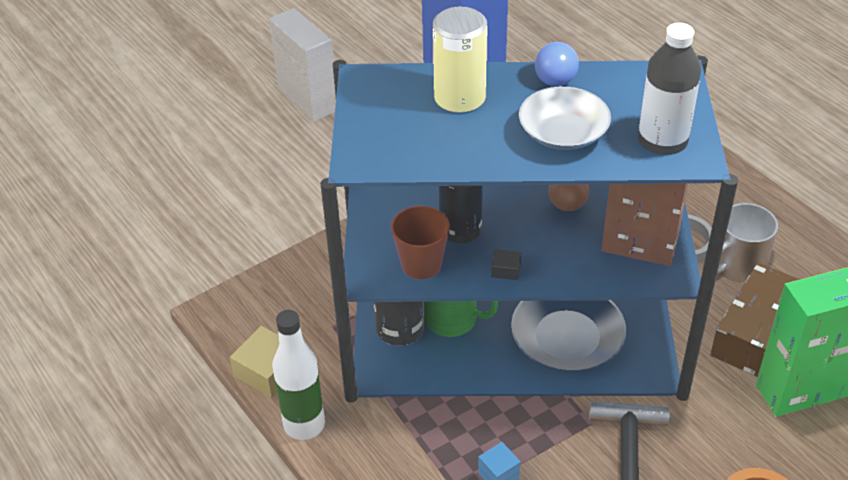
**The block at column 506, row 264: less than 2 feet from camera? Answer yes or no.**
No

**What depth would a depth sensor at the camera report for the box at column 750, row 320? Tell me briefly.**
Roughly 5.7 feet from the viewpoint.

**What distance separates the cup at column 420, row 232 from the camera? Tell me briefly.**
Roughly 5.4 feet.

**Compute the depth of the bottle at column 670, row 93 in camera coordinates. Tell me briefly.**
4.6 feet or so.

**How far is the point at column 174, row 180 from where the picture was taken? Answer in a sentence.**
The camera is 11.4 feet from the point at column 174, row 180.

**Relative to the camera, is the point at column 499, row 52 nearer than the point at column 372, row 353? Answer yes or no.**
No

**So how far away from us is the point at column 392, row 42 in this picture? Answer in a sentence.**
The depth is 12.9 feet.

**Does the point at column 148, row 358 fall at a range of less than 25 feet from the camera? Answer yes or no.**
Yes

